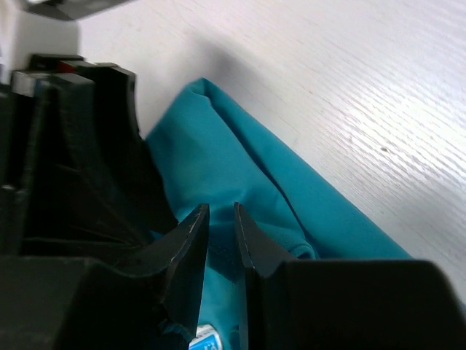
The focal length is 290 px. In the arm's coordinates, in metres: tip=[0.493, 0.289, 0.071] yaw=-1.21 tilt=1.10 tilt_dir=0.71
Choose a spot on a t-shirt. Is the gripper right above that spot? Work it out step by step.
T-shirt: pixel (247, 161)
Spot straight below the gripper: (267, 211)
Gap right in the image ≈ 0.001 m
Gap up in the image ≈ 0.029 m
Image right, in the arm's axes = (cos(yaw), sin(yaw)) = (cos(-1.21), sin(-1.21)) = (0.353, -0.936)
Image up, in the arm's axes = (-sin(yaw), cos(yaw)) = (0.936, 0.353)
Move = gap right × image right + gap up × image up = 0.001 × (0.353, -0.936) + 0.029 × (0.936, 0.353) = (0.027, 0.009) m
Target = tip + move = (0.493, 0.289) + (0.027, 0.009) = (0.520, 0.298) m
Length of the move = √(0.027² + 0.009²) = 0.028 m
Lined up (within 0.02 m)? 0.028 ≥ 0.02, so no
